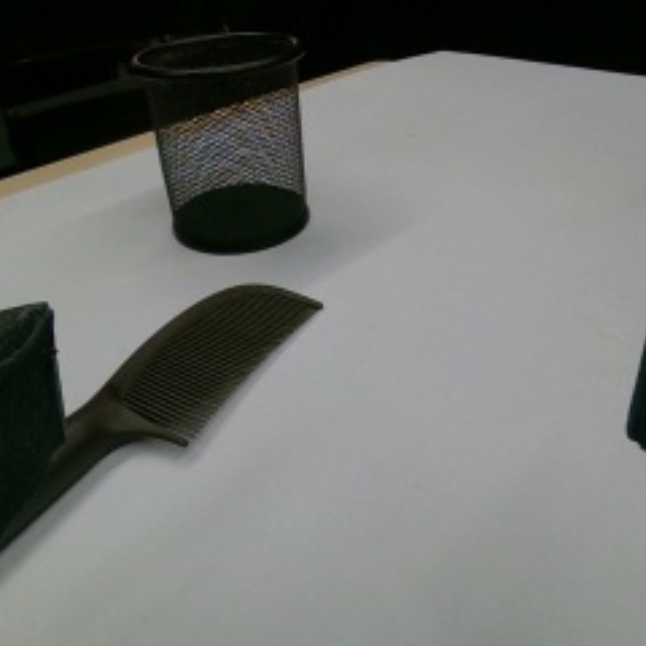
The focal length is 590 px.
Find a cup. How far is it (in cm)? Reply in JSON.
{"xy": [230, 141], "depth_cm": 29.2}
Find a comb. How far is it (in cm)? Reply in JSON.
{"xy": [195, 364], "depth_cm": 24.3}
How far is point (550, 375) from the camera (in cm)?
23.3
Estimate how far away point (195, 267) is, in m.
0.32
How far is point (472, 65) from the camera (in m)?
0.63
